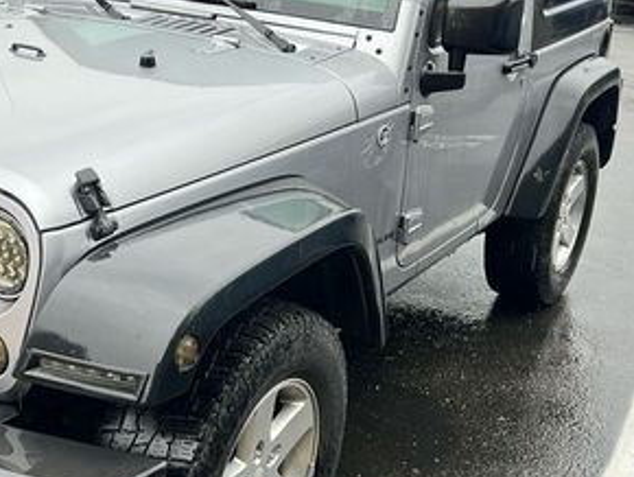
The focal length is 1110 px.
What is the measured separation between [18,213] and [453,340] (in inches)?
115

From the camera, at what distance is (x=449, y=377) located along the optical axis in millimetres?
4630

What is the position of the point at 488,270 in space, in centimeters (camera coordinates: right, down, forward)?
(80, 15, 524)

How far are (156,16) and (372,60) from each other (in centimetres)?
78

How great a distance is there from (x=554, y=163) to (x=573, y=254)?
3.27 ft

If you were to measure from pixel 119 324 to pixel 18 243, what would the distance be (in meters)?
0.33

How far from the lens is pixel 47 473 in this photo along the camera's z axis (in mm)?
2274

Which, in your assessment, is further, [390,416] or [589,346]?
[589,346]

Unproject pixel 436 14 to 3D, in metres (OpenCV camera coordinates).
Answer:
(0.39, -0.74, 3.66)

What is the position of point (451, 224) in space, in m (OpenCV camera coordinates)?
(0.50, -0.05, 4.19)

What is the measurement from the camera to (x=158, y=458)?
2.45 metres

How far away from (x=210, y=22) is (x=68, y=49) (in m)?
0.51

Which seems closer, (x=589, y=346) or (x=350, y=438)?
(x=350, y=438)

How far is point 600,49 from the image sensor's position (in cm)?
551

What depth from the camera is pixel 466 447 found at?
4098 millimetres

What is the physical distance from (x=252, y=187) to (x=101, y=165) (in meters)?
0.48

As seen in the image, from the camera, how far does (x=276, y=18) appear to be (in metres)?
3.63

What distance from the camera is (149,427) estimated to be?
2.50m

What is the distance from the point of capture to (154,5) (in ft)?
12.3

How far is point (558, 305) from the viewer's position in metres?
5.54

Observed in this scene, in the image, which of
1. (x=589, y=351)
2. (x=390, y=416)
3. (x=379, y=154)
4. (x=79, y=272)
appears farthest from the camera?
(x=589, y=351)

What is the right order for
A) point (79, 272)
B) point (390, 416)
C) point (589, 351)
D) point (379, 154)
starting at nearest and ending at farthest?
point (79, 272) → point (379, 154) → point (390, 416) → point (589, 351)

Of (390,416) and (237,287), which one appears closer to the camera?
(237,287)
